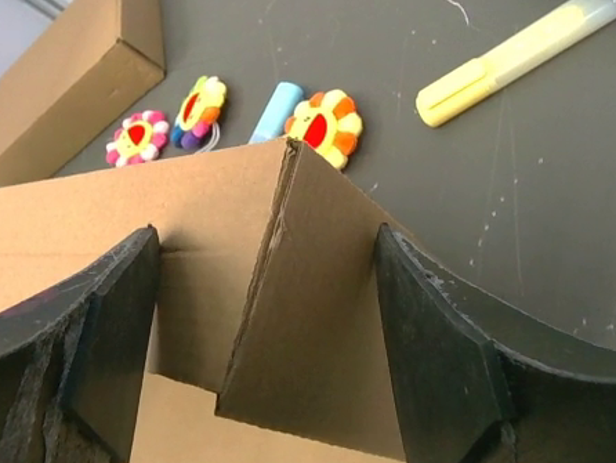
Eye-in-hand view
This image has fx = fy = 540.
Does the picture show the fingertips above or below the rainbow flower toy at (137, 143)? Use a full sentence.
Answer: The fingertips appear below the rainbow flower toy at (137, 143) in the picture.
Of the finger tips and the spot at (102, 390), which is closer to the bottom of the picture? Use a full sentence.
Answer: The spot at (102, 390) is nearer the bottom of the picture than the finger tips.
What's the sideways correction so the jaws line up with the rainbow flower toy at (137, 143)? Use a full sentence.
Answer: With respect to the gripper tips, the lateral displacement of the rainbow flower toy at (137, 143) is 136 mm to the left.
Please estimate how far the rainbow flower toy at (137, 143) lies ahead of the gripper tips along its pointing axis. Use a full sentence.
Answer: Along the tool axis, the rainbow flower toy at (137, 143) sits beyond the tool tip by 267 mm.
